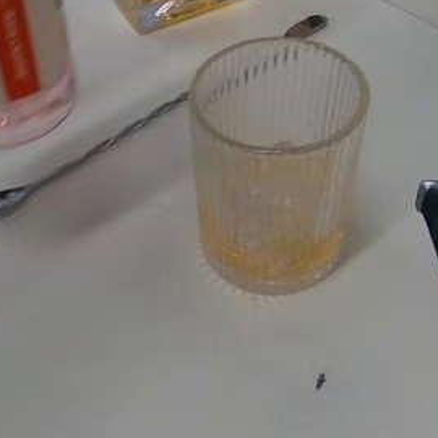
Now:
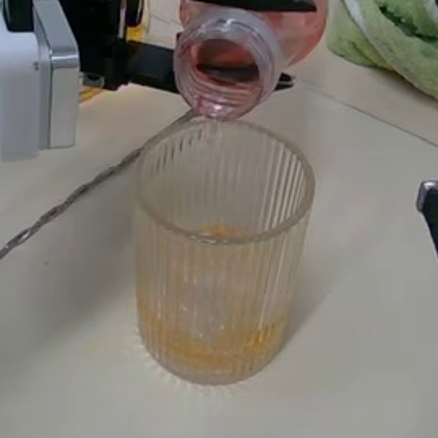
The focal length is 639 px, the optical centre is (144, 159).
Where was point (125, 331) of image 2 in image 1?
[189, 237]
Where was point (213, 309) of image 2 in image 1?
[259, 218]
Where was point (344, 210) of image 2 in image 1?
[430, 143]
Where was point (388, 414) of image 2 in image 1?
[434, 343]
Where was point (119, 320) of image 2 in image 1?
[184, 227]
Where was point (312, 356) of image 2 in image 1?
[367, 279]
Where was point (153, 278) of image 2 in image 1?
[206, 185]
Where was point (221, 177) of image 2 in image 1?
[285, 95]
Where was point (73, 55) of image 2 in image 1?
moved
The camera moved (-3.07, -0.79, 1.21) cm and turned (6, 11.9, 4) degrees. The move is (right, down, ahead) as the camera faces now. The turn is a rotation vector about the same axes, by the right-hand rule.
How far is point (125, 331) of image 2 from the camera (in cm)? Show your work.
Same point in image 1: (189, 237)
Lens distortion: small
Without the rotation = (189, 237) rotated by (-6, -11.9, -4) degrees = (63, 308)
Parallax in x = 63 − 125 = -62 px
Pixels from centre = 63 − 144 = -81 px
Depth = (focal length × move right − pixels from centre × move ahead) / parallax = (639 × (-3.07) − (-81) × 1.21) / (-62) = (-1961.73 − (-98.01)) / (-62) = -1863.72 / (-62) = 30.1 cm
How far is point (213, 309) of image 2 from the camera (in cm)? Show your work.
Same point in image 1: (259, 218)
Lens distortion: small
Without the rotation = (259, 218) rotated by (-6, -11.9, -4) degrees = (132, 281)
Parallax in x = 132 − 213 = -81 px
Pixels from centre = 132 − 144 = -12 px
Depth = (focal length × move right − pixels from centre × move ahead) / parallax = (639 × (-3.07) − (-12) × 1.21) / (-81) = (-1961.73 − (-14.52)) / (-81) = -1947.21 / (-81) = 24.0 cm
